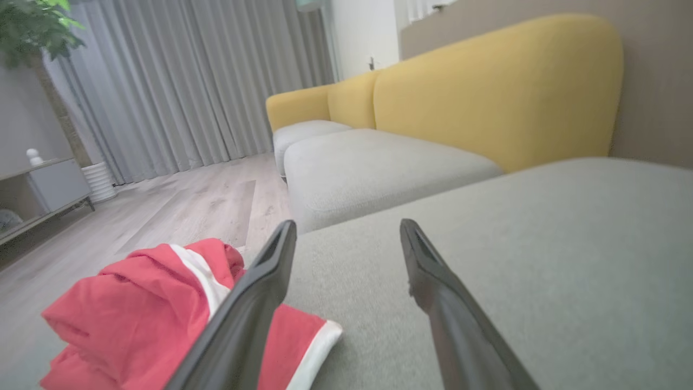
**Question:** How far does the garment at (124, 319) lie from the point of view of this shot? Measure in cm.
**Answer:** 16.5 centimetres

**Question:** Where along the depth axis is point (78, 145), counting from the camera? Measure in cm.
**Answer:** 236.7 centimetres

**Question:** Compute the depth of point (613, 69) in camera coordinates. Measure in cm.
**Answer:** 62.0 centimetres

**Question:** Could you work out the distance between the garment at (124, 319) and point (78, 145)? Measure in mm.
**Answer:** 3308 millimetres

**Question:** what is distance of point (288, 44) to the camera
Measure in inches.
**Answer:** 125.2 inches

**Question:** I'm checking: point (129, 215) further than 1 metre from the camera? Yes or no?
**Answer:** yes

